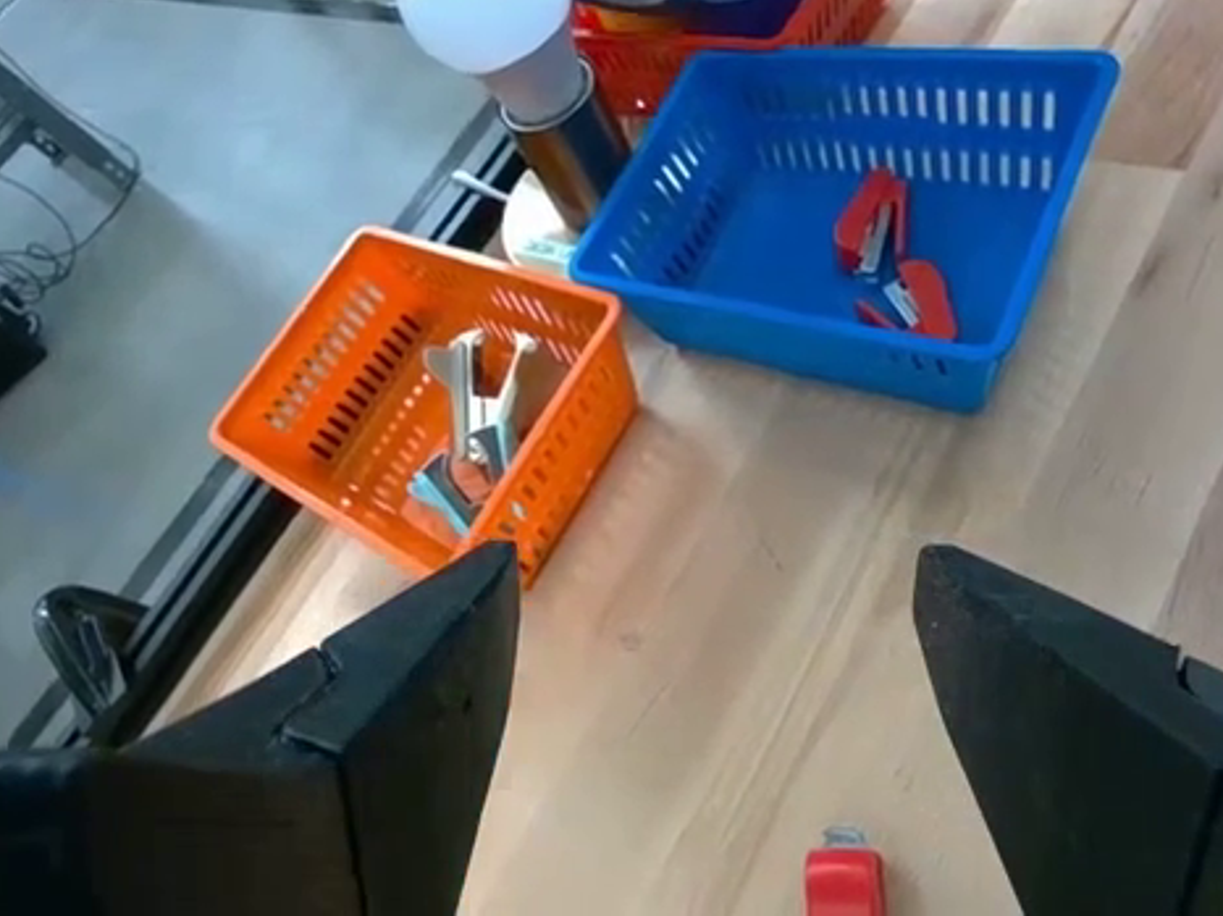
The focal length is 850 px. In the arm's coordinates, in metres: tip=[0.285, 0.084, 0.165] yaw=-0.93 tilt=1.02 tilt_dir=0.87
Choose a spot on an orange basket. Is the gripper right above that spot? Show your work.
Orange basket: at (331, 426)
Where the gripper would land: (886, 844)
Gap right in the image ≈ -0.208 m
Gap up in the image ≈ 0.183 m
Image right, in the arm's axes = (cos(yaw), sin(yaw)) = (cos(-0.93), sin(-0.93)) = (0.598, -0.802)
Image up, in the arm's axes = (-sin(yaw), cos(yaw)) = (0.802, 0.598)
Move = gap right * image right + gap up * image up = -0.208 * (0.598, -0.802) + 0.183 * (0.802, 0.598) = (0.022, 0.276) m
New position = tip + move = (0.285, 0.084) + (0.022, 0.276) = (0.307, 0.360) m
Length of the move = sqrt(0.022^2 + 0.276^2) = 0.277 m
Lined up (within 0.02 m)? 0.277 >= 0.02, so no
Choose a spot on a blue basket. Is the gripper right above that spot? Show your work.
Blue basket: at (704, 245)
Where the gripper would land: (886, 844)
Gap right in the image ≈ -0.032 m
Gap up in the image ≈ 0.223 m
Image right, in the arm's axes = (cos(yaw), sin(yaw)) = (cos(-0.93), sin(-0.93)) = (0.598, -0.802)
Image up, in the arm's axes = (-sin(yaw), cos(yaw)) = (0.802, 0.598)
Move = gap right * image right + gap up * image up = -0.032 * (0.598, -0.802) + 0.223 * (0.802, 0.598) = (0.160, 0.159) m
New position = tip + move = (0.285, 0.084) + (0.160, 0.159) = (0.445, 0.243) m
Length of the move = sqrt(0.160^2 + 0.159^2) = 0.226 m
Lined up (within 0.02 m)? 0.226 >= 0.02, so no
